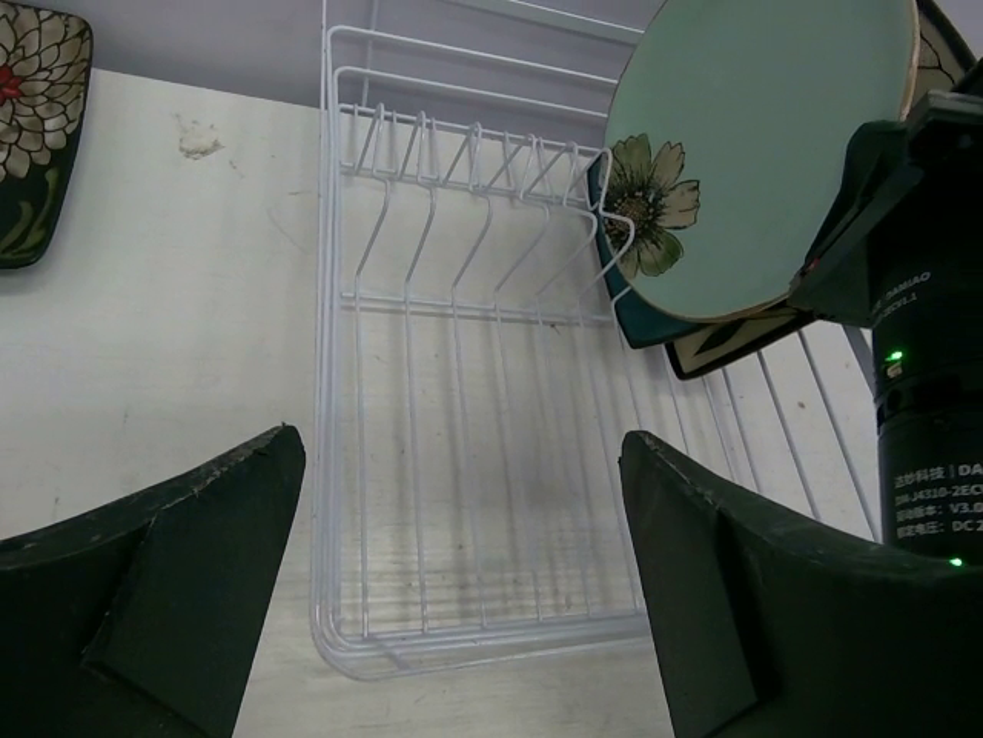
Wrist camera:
Question: Which side of the frame should the arm head for if it wants to avoid the mint-green plate near 742,99: left or right?
Answer: left

Question: If the mint-green plate near 742,99 were pushed to the left in the image, would it end up nearer the photo's centre?
Answer: yes

Question: To get the dark floral plate near 46,45 more centred, should the arm rotate the camera a bit right?
Answer: no

